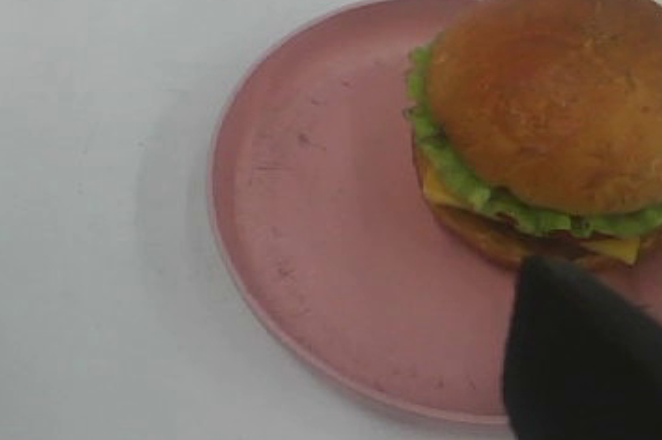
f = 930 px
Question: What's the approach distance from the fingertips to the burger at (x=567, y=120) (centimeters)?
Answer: around 19.4 centimetres

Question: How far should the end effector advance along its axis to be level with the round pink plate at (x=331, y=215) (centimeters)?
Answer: around 25.3 centimetres

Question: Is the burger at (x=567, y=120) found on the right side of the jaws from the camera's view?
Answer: yes

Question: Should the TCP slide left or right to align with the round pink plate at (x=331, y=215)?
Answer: right

